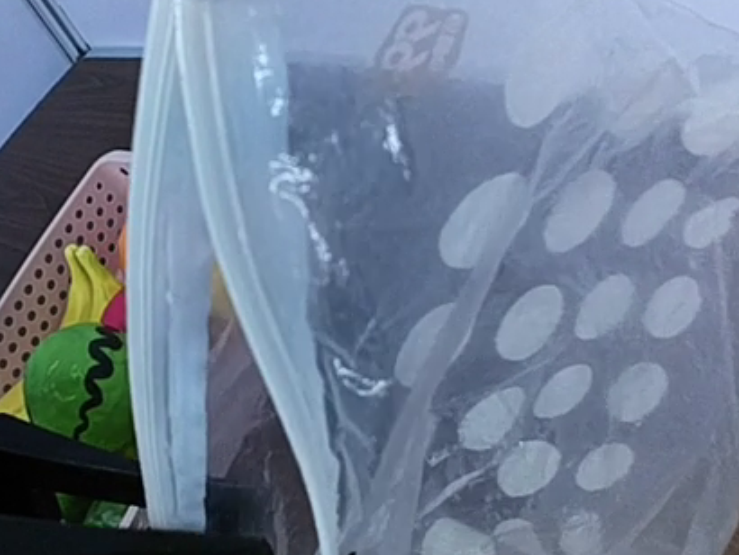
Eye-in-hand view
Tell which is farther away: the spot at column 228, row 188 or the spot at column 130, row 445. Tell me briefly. The spot at column 130, row 445 is farther.
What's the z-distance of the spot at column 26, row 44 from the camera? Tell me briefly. Close to 75 centimetres.
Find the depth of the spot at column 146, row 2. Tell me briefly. 66 centimetres, roughly.
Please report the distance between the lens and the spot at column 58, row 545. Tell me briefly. 11 centimetres.
